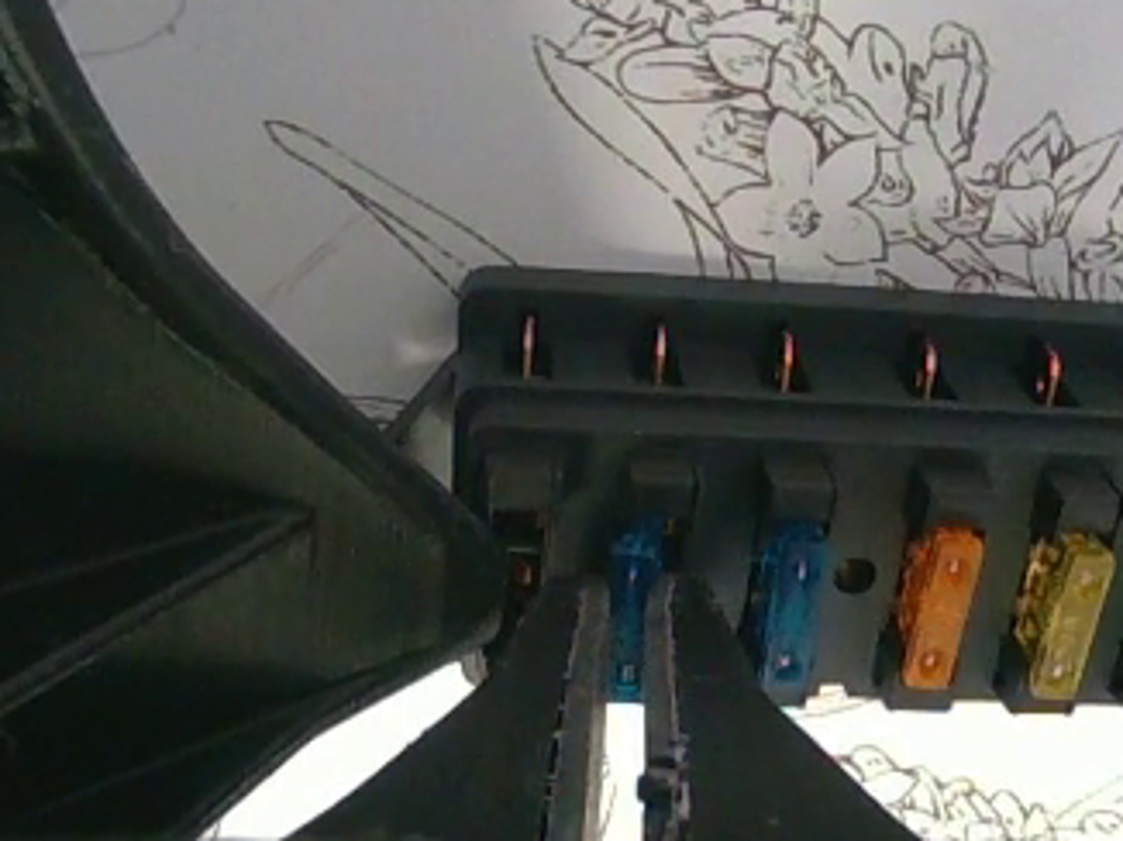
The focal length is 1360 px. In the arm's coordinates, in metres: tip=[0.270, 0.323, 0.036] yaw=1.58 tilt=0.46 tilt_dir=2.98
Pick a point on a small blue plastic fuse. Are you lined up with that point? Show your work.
Small blue plastic fuse: at (790, 566)
Where the gripper would land: (574, 475)
Gap right in the image ≈ 0.022 m
Gap up in the image ≈ 0.004 m
Image right, in the arm's axes = (cos(yaw), sin(yaw)) = (cos(1.58), sin(1.58)) = (-0.009, 1.000)
Image up, in the arm's axes = (-sin(yaw), cos(yaw)) = (-1.000, -0.009)
Move = gap right × image right + gap up × image up = 0.022 × (-0.009, 1.000) + 0.004 × (-1.000, -0.009) = (-0.004, 0.022) m
Target = tip + move = (0.270, 0.323) + (-0.004, 0.022) = (0.266, 0.345) m
Length of the move = √((-0.004)² + 0.022²) = 0.022 m
Lined up (within 0.02 m)? 0.022 ≥ 0.02, so no
